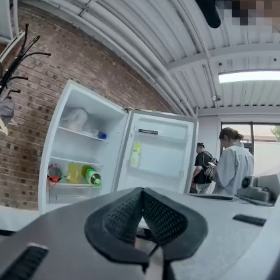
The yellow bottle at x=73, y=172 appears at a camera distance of 0.658 metres.
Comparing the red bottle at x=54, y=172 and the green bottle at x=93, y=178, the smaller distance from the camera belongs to the red bottle.
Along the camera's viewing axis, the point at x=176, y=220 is 0.061 metres out.
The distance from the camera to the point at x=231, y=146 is 0.674 metres.
